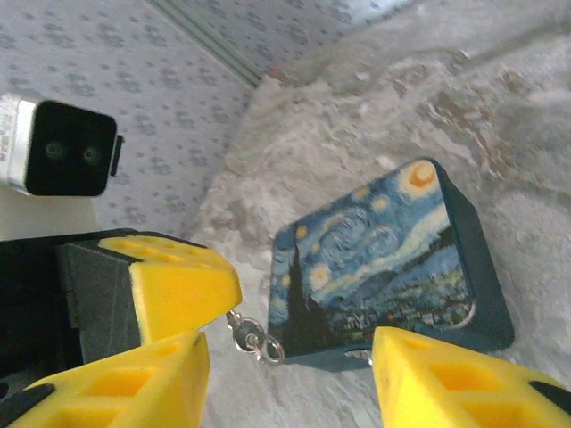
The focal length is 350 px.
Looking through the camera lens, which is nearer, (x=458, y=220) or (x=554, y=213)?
(x=458, y=220)

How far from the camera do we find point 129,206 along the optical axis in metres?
0.71

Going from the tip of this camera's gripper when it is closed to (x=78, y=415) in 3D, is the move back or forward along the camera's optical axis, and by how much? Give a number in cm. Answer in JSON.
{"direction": "back", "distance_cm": 3.4}

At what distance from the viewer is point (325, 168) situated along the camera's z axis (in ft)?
1.55

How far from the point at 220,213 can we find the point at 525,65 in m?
0.49

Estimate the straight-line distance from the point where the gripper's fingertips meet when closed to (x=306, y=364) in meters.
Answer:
0.21

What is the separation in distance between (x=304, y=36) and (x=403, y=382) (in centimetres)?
69.8

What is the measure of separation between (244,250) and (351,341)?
31.5 cm

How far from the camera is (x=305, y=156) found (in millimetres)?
520

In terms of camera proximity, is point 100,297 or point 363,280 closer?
point 100,297

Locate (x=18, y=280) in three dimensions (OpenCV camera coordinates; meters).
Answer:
(-0.105, 0.026, 0.135)

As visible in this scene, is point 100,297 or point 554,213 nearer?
point 100,297

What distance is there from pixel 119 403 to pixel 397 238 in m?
0.22

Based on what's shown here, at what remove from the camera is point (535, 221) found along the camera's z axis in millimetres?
256

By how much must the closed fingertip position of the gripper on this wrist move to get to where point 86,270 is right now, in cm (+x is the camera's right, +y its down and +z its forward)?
(-7.9, -1.4, 4.1)

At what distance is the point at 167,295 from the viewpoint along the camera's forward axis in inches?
5.02

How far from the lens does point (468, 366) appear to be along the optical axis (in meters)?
0.07

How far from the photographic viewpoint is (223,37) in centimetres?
76.2

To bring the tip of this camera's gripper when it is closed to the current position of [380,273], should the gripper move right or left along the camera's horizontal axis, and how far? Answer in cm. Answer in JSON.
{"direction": "right", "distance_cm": 6.5}

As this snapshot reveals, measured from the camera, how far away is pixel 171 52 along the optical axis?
0.73 metres

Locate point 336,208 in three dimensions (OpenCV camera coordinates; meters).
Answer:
(0.044, -0.005, 0.307)

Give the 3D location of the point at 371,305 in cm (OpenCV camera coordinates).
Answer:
(5.8, 6.3, 23.9)

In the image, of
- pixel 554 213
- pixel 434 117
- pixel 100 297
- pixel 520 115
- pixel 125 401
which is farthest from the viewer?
pixel 434 117

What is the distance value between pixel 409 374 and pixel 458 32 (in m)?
0.45

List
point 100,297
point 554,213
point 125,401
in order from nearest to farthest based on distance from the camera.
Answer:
point 125,401 < point 100,297 < point 554,213

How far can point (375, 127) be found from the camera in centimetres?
43.5

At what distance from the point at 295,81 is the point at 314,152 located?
8.75 inches
